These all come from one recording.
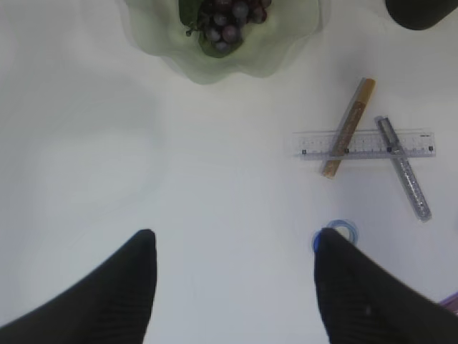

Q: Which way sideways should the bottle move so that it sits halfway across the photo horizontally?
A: Left
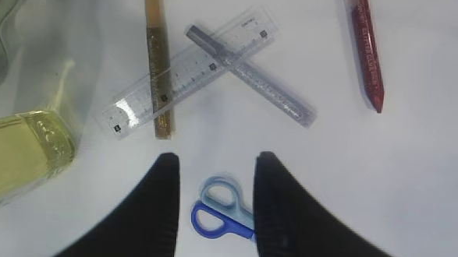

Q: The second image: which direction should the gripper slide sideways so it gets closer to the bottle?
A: Left
